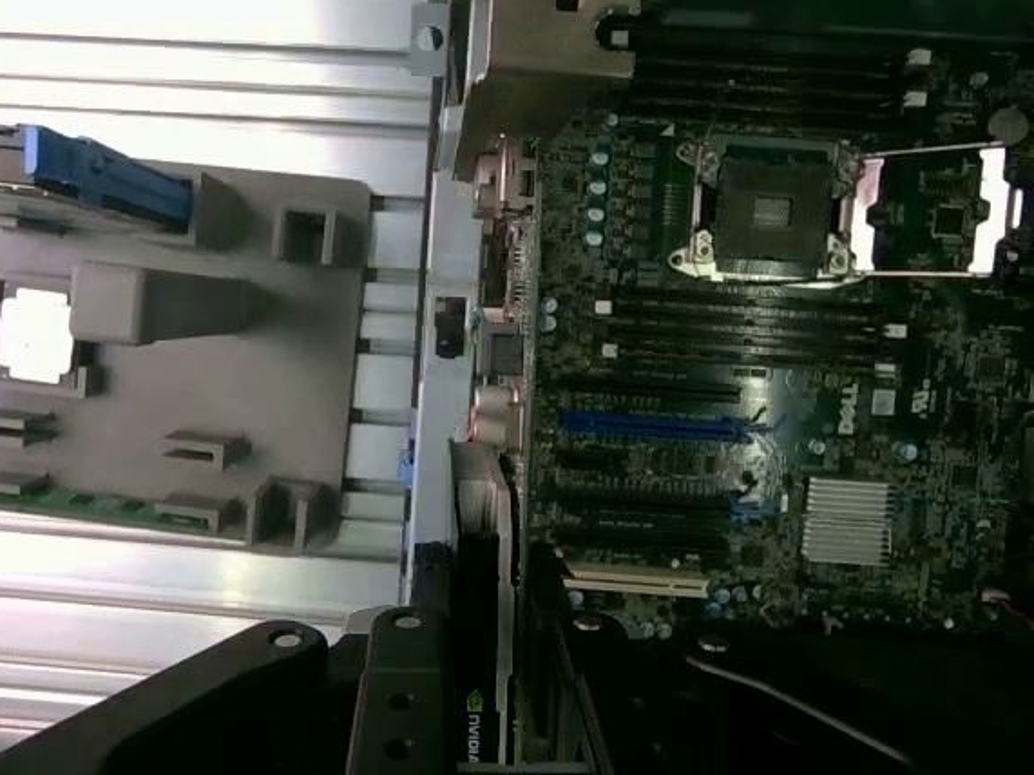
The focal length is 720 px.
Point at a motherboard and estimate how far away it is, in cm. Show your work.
Location: (774, 254)
Endpoints: (774, 40), (774, 625)
Apparent size = 625 - 40 = 585 px
Real size ≈ 30.7 cm
Depth = focal length * real size / apparent size = 720 * 30.7 / 585 = 37.8 cm
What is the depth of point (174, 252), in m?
0.398
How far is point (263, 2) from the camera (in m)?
0.394
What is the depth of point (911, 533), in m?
0.376
